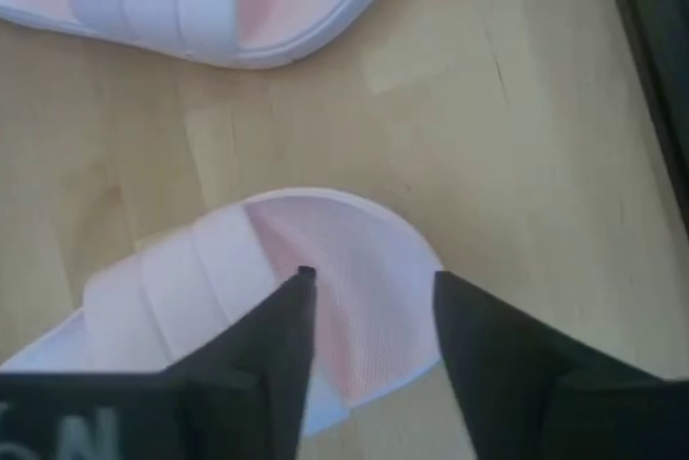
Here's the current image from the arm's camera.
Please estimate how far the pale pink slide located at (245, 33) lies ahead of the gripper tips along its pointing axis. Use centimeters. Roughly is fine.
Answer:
9
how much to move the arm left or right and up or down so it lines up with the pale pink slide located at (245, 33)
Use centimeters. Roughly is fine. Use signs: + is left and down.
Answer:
(5, -7)
